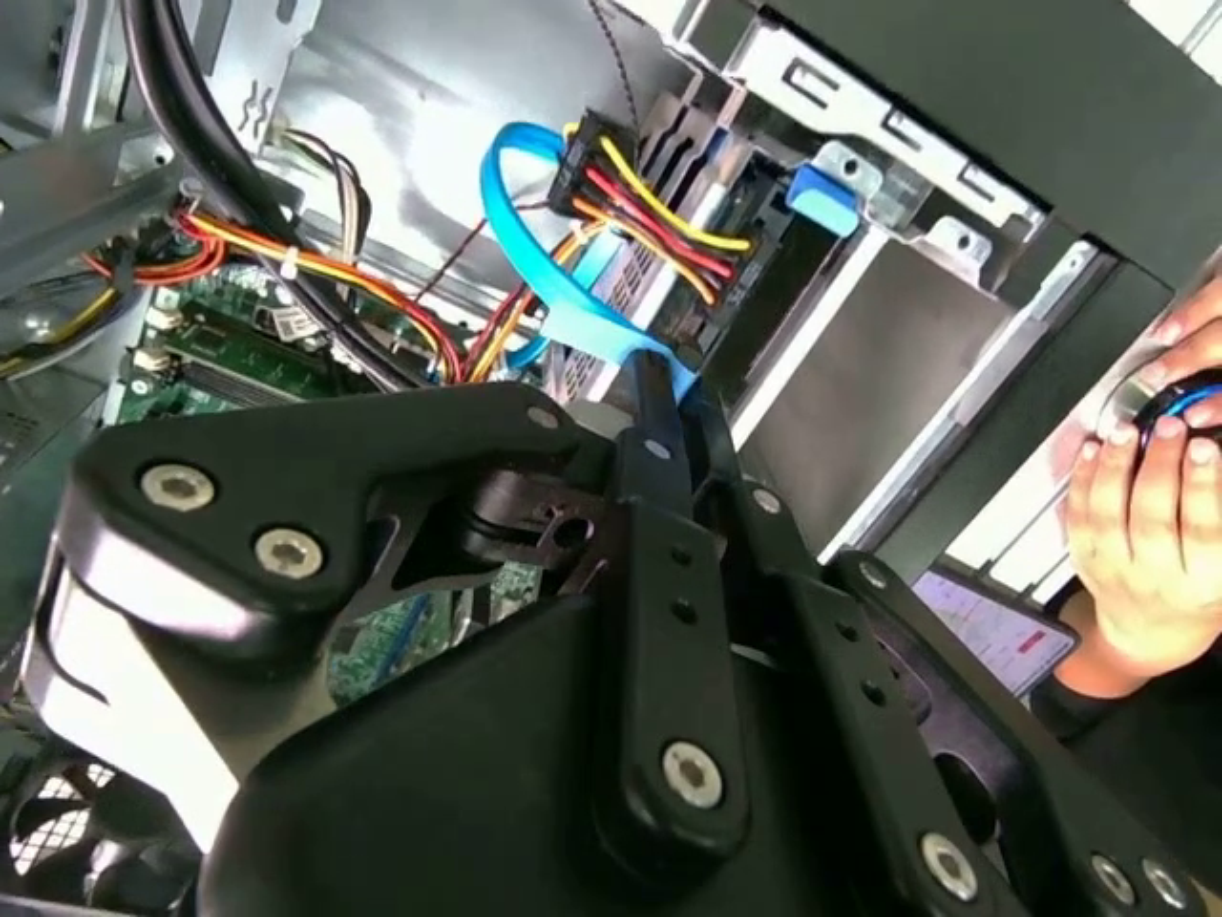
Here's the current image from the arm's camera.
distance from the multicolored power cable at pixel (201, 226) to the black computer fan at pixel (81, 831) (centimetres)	26.2
